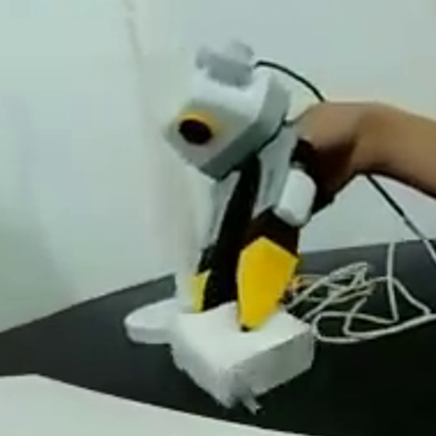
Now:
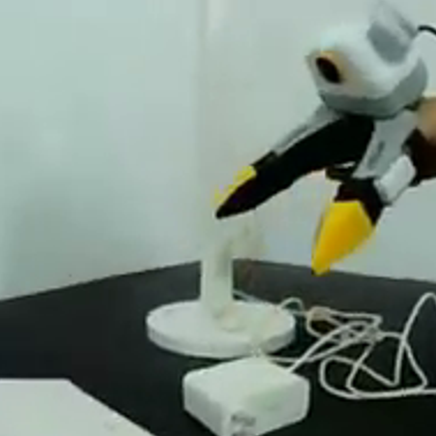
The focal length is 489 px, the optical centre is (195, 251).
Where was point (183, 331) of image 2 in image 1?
[165, 323]
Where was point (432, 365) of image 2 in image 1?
[429, 294]
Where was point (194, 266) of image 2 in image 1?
[162, 280]
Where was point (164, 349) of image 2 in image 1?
[150, 343]
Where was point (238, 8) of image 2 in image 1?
[166, 16]
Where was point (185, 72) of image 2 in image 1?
[125, 87]
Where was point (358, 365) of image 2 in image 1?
[351, 314]
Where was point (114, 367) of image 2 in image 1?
[93, 369]
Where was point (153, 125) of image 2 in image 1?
[102, 143]
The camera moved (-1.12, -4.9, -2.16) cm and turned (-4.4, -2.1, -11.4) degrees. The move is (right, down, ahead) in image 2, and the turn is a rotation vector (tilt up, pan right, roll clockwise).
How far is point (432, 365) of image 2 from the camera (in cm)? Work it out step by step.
Match in image 1: (429, 294)
Lens distortion: too large to triangulate
Estimated depth ~ 37.3 cm
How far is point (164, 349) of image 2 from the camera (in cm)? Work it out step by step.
Match in image 1: (150, 343)
Lens distortion: small
Corrected for the turn = (150, 343) rotated by (4.4, 2.1, 11.4) degrees = (155, 296)
Parallax in y = 296 - 349 = -53 px
Pixels from centre = 296 - 251 = 45 px
Depth = (focal length * move down - pixels from centre * move ahead) / parallax = (489 * (-4.9) - 45 * (-2.16)) / (-53) = (-2396.1 - (-97.2)) / (-53) = -2298.9 / (-53) = 43.4 cm
